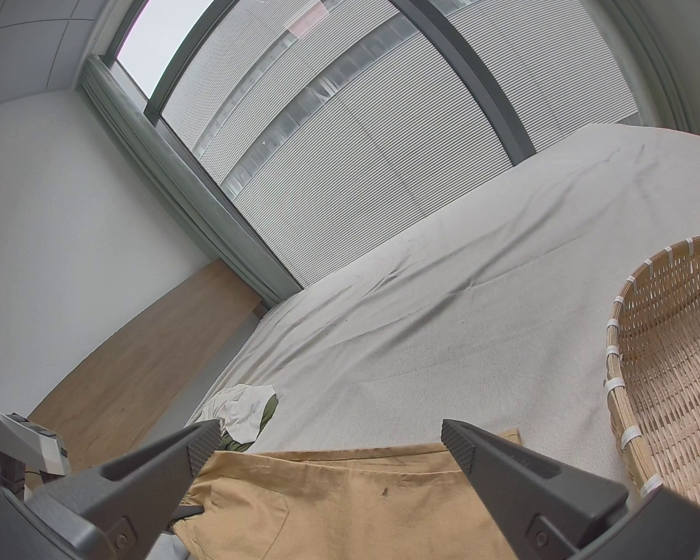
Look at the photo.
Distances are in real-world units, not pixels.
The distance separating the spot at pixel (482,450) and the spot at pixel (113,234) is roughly 159.6 centimeters.
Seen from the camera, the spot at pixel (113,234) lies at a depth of 92.0 centimeters.
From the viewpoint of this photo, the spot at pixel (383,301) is 59.5 centimeters away.
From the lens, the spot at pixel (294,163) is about 118.0 centimeters away.
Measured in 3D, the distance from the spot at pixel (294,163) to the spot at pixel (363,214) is 45.2 centimeters.
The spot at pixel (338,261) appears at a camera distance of 137.0 centimeters.
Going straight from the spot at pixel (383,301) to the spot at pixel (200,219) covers 122.1 centimeters.
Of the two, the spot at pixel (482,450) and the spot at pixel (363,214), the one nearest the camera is the spot at pixel (482,450).
